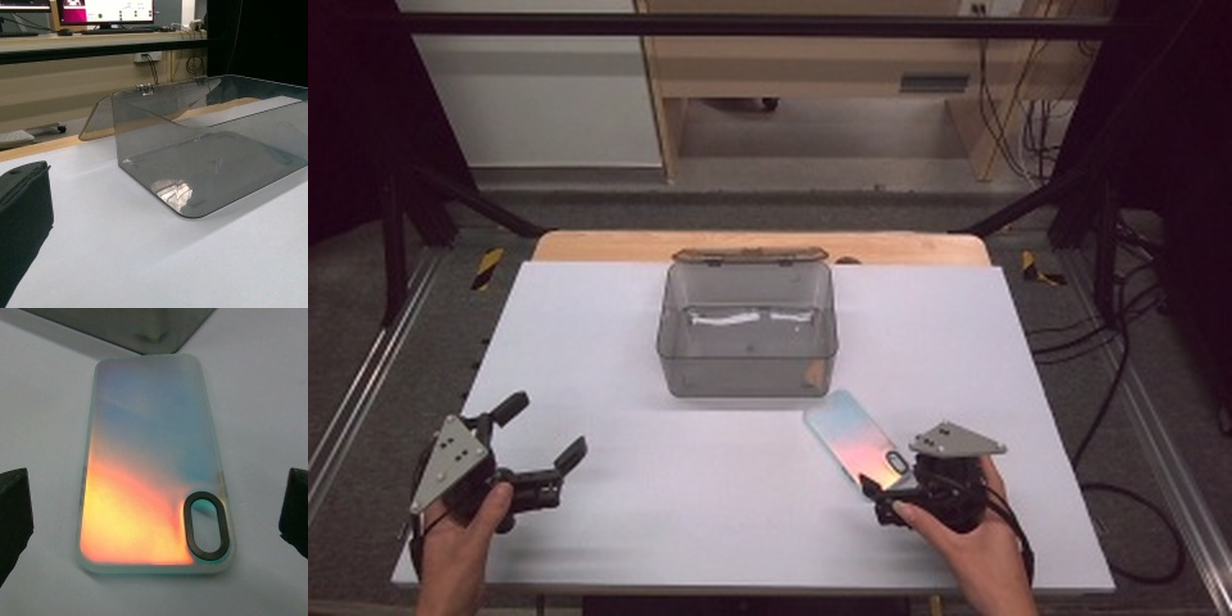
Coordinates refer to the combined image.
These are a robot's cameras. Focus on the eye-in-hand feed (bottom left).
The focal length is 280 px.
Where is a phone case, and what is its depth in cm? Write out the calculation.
Pixel: (148, 436)
Endpoints: (85, 464), (221, 464)
Size in the image = 221 - 85 = 136 px
Real size ≈ 7.8 cm
Depth = focal length * real size / size in the image = 280 * 7.8 / 136 = 16.1 cm
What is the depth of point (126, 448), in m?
0.169
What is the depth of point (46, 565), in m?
0.133
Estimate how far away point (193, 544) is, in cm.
13.4
